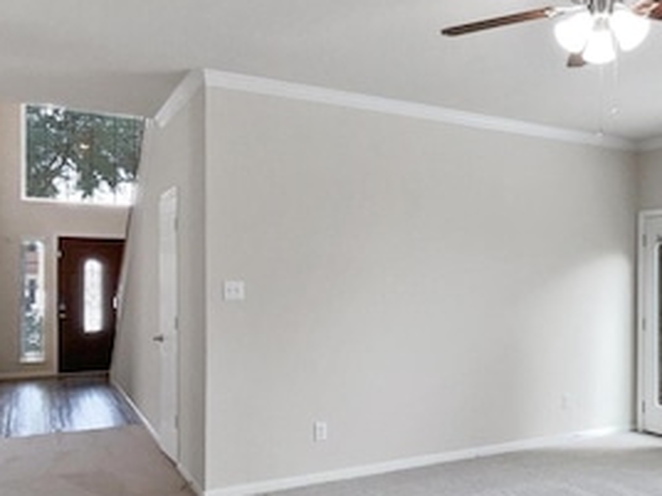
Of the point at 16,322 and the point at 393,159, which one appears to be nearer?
the point at 393,159

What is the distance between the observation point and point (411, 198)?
564 centimetres

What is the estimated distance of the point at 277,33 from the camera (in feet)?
13.9

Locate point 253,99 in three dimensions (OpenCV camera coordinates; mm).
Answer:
(-458, -932, 5155)

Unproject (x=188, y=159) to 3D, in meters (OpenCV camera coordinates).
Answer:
(-0.92, -0.57, 5.46)

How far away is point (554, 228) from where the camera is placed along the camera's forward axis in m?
6.22

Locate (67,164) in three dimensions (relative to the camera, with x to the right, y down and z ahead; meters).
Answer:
(-3.79, -1.15, 12.17)

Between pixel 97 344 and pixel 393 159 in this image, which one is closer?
pixel 393 159

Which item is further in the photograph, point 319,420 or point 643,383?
point 643,383

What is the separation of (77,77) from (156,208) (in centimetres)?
188

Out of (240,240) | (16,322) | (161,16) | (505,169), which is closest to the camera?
(161,16)

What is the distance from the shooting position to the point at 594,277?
20.9 ft

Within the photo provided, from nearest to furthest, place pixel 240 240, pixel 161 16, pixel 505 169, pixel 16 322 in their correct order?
pixel 161 16 → pixel 240 240 → pixel 505 169 → pixel 16 322

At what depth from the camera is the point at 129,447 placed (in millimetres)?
6521

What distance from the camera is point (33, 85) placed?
5.58 m

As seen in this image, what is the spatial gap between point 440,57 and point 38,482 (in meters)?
3.97

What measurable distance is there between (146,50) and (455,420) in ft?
10.9

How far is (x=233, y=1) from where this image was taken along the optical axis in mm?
3818

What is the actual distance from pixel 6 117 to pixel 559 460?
31.4ft

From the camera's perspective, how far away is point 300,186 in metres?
5.26

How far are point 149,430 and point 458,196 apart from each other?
12.2ft

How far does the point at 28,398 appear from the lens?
31.1ft

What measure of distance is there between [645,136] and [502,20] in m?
4.22
